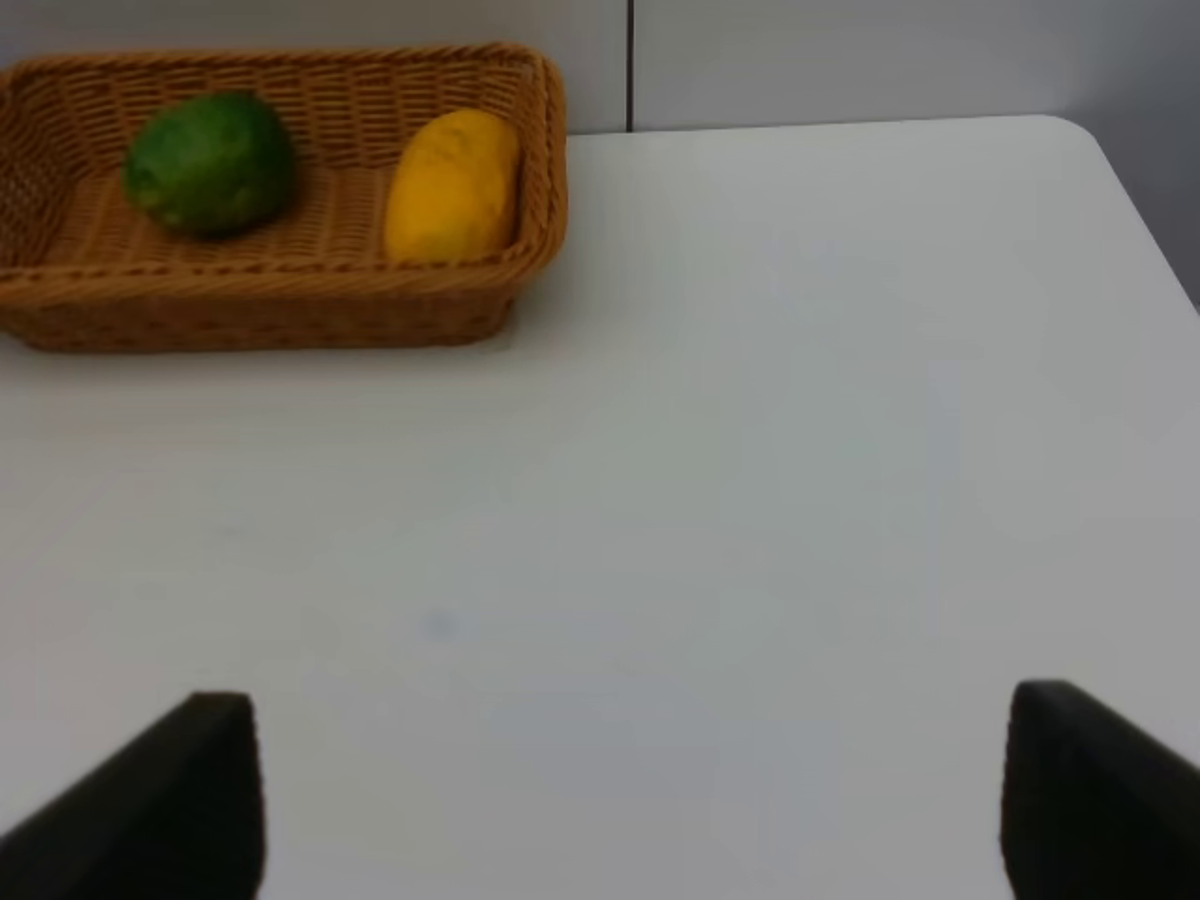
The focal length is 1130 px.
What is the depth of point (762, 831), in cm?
37.0
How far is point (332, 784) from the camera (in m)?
0.385
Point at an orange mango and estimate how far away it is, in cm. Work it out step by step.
Pixel: (450, 184)
Endpoints: (390, 187), (520, 187)
Size in the image = 520 - 390 = 130 px
Physical size ≈ 6.0 cm
Distance from the camera = focal length · physical size / size in the image = 1130 · 6.0 / 130 = 52.2 cm
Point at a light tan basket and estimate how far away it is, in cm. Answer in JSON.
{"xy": [284, 314], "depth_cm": 50.2}
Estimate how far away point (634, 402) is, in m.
0.509
